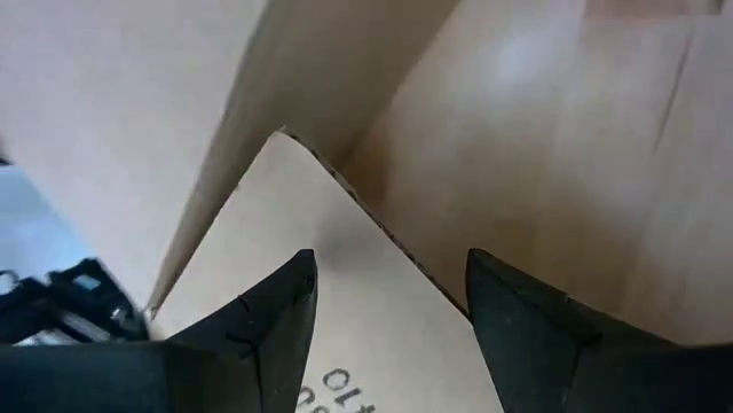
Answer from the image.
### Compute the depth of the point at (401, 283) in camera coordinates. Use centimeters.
Roughly 10.6 centimeters.

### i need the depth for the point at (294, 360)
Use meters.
Roughly 0.079 meters.

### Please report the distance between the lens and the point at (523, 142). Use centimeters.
Roughly 18.0 centimeters.

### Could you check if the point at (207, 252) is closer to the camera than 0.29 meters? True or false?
True.

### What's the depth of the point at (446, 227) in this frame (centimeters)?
Roughly 21.2 centimeters.

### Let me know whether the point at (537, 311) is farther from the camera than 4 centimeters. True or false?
True.

